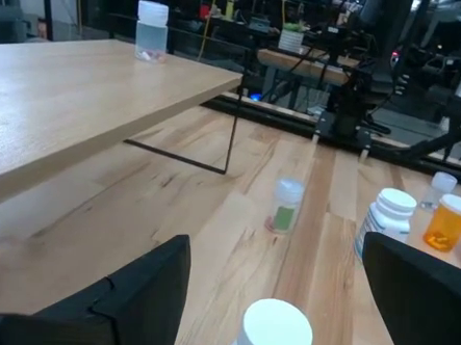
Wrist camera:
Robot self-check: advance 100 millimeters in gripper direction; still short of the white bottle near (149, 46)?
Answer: yes
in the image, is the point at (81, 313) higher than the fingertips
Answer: no
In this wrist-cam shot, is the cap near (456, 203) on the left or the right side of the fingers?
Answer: right
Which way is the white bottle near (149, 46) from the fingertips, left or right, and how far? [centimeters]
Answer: left by 12.2 centimeters
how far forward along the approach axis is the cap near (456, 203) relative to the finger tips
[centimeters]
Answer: 30.4 centimeters
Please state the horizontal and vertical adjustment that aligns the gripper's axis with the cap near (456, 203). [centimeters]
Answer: right by 26.0 centimeters and down by 10.6 centimeters
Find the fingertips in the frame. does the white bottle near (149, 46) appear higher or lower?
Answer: higher
